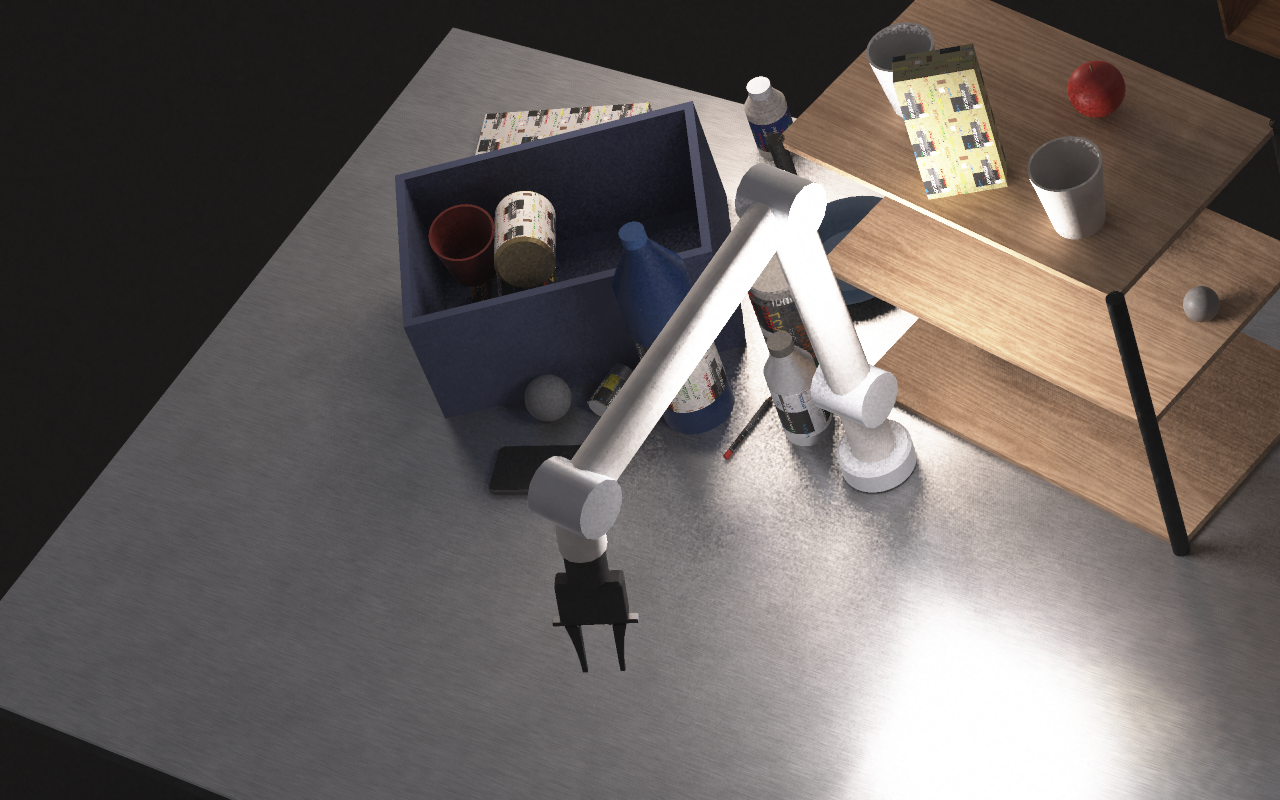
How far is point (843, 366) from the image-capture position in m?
4.668

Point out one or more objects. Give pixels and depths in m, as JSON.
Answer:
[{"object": "pencil", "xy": [747, 428], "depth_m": 4.918}, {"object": "battery", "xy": [609, 388], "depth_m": 4.984}]

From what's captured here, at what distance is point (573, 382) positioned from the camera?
198.36 inches

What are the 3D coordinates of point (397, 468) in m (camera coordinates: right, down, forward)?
(-0.293, 0.083, 5.034)

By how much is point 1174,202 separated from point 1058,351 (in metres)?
0.264

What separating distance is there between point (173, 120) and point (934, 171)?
264.2 centimetres

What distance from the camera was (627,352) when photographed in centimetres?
500.7

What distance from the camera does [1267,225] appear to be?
6.076 metres

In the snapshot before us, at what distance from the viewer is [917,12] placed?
4691mm

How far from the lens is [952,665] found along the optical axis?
4617 mm

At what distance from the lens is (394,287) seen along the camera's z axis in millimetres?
5239

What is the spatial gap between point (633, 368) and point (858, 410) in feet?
1.378

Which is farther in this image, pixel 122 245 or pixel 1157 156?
pixel 122 245

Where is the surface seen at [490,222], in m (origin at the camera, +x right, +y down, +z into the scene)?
(-0.181, -0.215, 5.031)

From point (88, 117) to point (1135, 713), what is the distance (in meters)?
2.931

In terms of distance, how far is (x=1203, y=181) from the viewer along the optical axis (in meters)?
4.407

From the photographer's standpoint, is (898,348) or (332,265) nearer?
(898,348)

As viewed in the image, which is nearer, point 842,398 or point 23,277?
point 842,398
